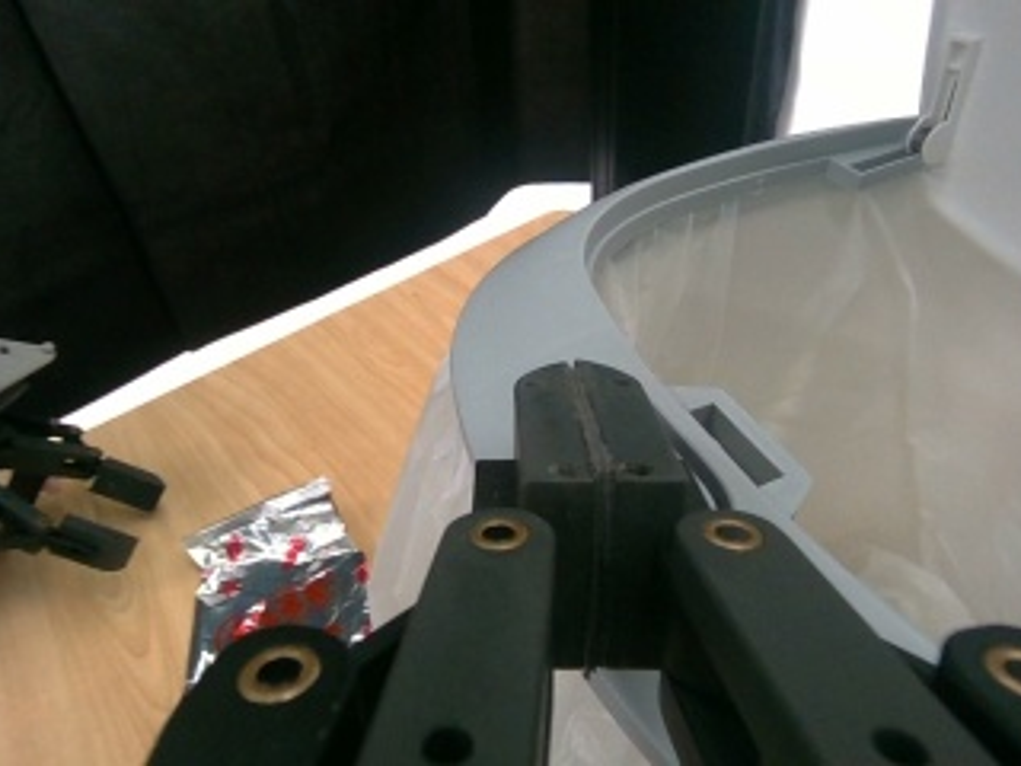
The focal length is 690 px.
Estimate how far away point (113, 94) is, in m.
1.058
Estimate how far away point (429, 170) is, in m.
1.491
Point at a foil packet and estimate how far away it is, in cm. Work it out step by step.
Pixel: (282, 563)
Edges: (196, 596), (363, 553)
Apparent size = sqrt((363 - 196)**2 + (596 - 553)**2) = 172 px
Actual size ~ 9.9 cm
Depth = focal length * actual size / apparent size = 690 * 9.9 / 172 = 39.7 cm
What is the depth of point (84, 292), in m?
1.164
